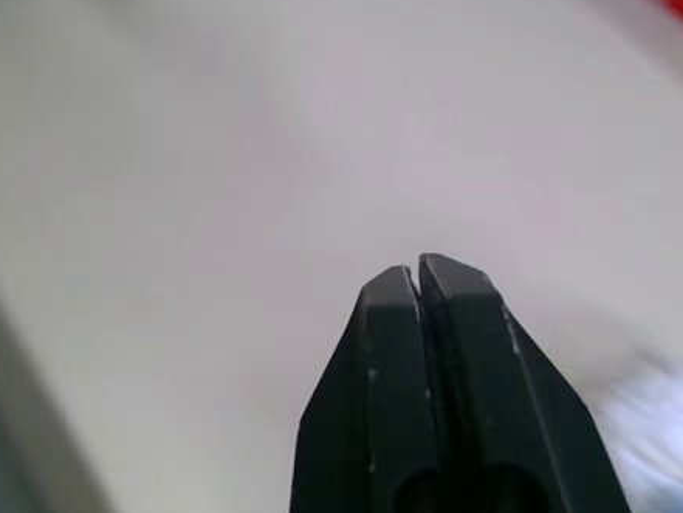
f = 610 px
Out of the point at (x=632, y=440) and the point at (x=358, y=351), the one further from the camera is the point at (x=632, y=440).
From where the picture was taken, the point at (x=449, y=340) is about 7.2 cm away.
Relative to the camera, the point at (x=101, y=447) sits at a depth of 18.3 cm.
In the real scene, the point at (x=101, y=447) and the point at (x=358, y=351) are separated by 13.8 cm, point to point.
